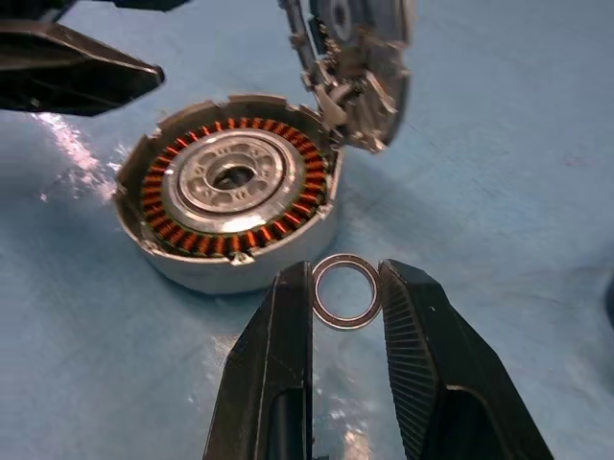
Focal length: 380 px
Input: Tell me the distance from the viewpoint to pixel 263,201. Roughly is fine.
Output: 15 cm.
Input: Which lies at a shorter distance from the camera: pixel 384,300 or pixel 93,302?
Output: Pixel 384,300.
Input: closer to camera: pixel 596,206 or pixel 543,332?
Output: Pixel 543,332.
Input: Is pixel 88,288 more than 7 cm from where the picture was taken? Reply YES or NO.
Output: YES.
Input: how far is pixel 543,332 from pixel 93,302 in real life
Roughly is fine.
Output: 18 cm.
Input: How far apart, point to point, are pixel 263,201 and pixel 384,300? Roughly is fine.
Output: 7 cm.
